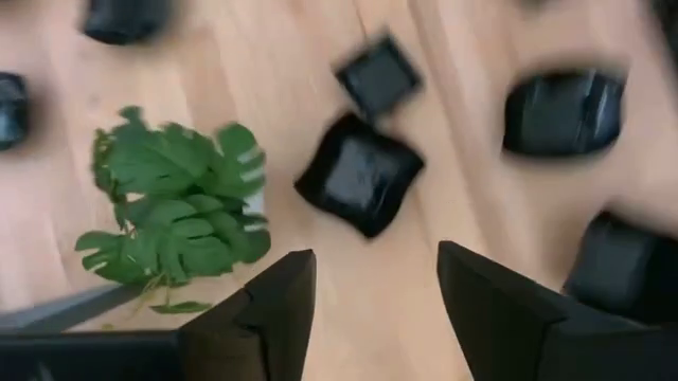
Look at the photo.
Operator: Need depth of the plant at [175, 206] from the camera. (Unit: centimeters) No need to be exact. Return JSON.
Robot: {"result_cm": 20}
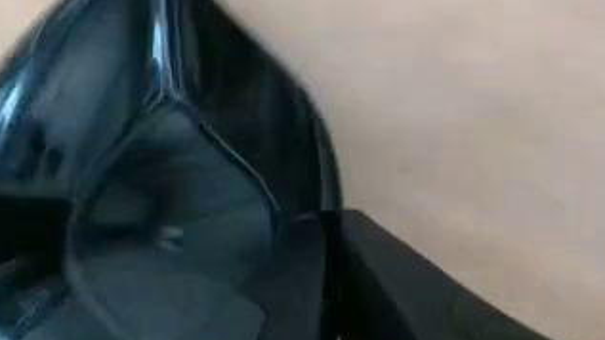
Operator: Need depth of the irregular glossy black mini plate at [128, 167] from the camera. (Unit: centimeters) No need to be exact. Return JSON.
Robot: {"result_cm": 12}
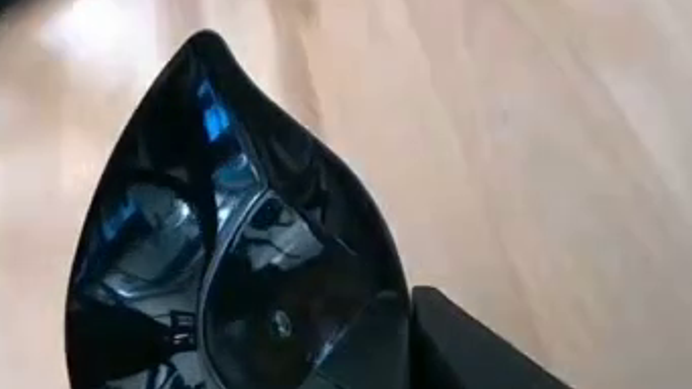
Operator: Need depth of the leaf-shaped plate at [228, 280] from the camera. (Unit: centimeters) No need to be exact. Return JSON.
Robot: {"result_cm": 12}
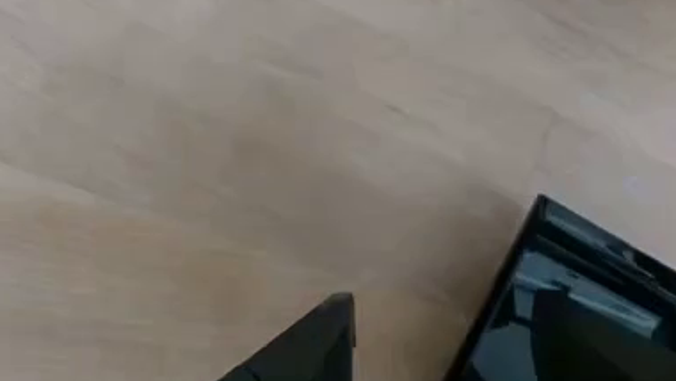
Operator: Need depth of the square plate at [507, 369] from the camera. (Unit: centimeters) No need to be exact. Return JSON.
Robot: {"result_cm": 12}
